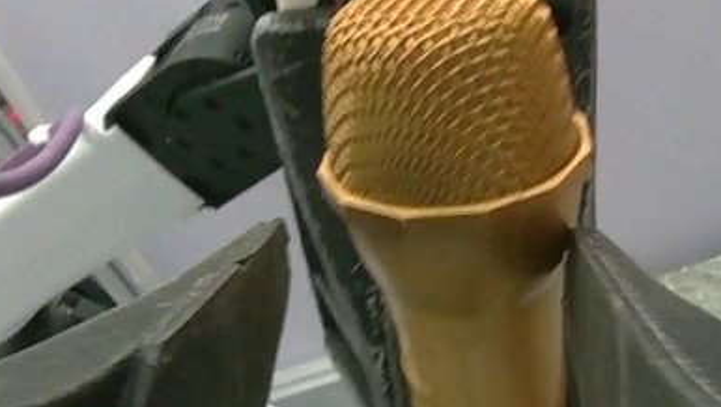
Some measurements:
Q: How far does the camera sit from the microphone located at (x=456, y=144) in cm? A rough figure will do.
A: 13
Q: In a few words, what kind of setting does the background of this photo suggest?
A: An indoor space with plain, pale greyish walls.
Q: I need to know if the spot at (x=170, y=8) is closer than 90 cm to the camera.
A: yes
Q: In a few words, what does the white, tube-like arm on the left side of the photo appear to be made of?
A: Smooth, rigid plastic or painted metal.
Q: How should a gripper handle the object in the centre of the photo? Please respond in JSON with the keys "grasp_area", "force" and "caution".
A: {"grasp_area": "the smooth handle below the flared collar", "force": "gentle but firm", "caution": "avoid pressing on the textured mesh head or knocking it against nearby parts"}
